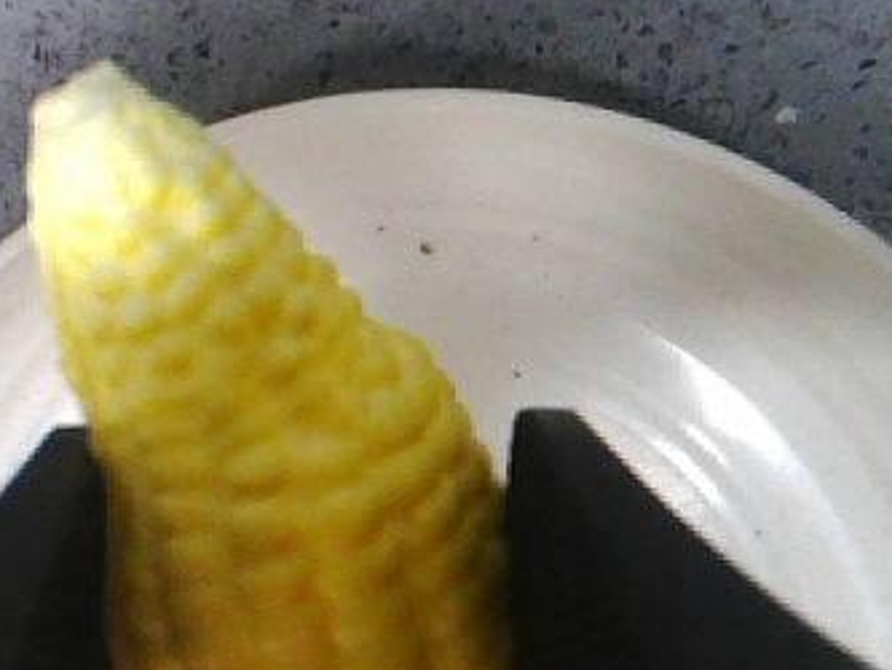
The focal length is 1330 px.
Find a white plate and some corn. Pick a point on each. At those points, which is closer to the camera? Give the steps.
White plate: pixel (587, 258), depth ≈ 19.7 cm
Corn: pixel (306, 545), depth ≈ 10.5 cm
Depths: 10.5 < 19.7
Closer: corn
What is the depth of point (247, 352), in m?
0.106
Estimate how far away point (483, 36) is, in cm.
20.8
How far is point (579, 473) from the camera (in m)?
0.103
